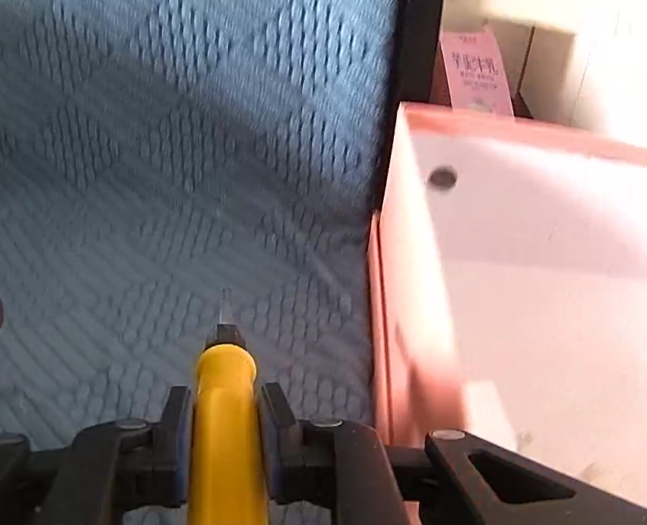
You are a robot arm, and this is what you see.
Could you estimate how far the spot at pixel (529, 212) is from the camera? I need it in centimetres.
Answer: 38.7 cm
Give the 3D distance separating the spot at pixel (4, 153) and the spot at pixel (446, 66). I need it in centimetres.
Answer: 104.2 cm
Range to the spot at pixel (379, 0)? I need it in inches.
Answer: 12.8 in
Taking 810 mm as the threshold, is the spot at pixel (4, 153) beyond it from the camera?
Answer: no
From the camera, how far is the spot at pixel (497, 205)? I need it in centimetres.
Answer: 38.4 cm
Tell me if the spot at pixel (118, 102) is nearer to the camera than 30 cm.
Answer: no
